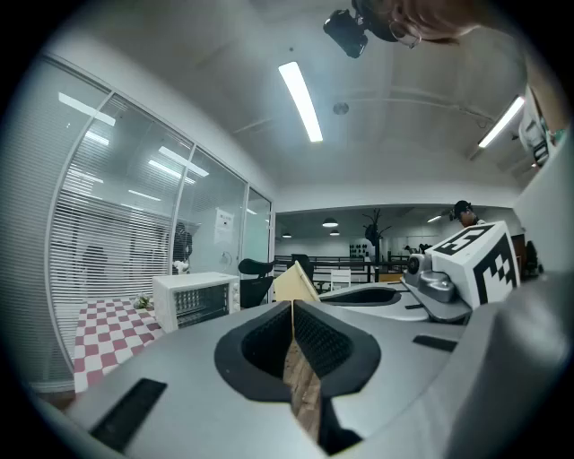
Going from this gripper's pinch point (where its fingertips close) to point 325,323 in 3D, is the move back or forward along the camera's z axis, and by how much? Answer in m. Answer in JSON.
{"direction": "back", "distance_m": 0.041}

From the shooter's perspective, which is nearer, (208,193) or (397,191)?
(208,193)

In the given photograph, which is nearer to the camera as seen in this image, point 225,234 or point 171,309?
point 171,309

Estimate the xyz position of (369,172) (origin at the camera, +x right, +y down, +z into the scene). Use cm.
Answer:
(163.3, -118.7, 235.5)

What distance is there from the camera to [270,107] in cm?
158.8

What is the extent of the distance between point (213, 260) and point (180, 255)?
439mm

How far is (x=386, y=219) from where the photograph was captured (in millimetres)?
4901

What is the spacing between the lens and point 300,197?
9.427 feet

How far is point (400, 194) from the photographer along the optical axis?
2.072 metres

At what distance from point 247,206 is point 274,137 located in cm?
142.7

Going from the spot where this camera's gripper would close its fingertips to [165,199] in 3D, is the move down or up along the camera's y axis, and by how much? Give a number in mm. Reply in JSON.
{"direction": "up", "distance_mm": 355}

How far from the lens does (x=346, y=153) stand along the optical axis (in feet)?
8.387

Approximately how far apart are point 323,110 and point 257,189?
5.856 feet

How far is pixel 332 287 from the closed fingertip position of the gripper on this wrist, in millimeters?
2469

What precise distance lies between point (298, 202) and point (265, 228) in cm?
88.8

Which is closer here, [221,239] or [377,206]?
[221,239]

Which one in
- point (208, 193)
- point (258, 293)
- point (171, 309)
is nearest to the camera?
point (171, 309)

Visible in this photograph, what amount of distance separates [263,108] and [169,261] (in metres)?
2.342

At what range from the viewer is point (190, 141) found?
116.3cm

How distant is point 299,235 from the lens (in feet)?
18.796

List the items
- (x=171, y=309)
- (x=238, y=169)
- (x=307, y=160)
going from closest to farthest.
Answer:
(x=171, y=309) < (x=238, y=169) < (x=307, y=160)

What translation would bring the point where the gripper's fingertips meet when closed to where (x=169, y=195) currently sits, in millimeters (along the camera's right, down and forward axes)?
(-1149, -396, 916)

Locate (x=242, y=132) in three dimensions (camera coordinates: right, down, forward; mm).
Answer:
(-798, -1734, 1982)

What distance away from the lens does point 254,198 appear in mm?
2400

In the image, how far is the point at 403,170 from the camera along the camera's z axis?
208.5 cm

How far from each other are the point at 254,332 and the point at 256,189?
8.360ft

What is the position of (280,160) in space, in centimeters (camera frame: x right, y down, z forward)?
(-19.3, -167.8, 294.8)
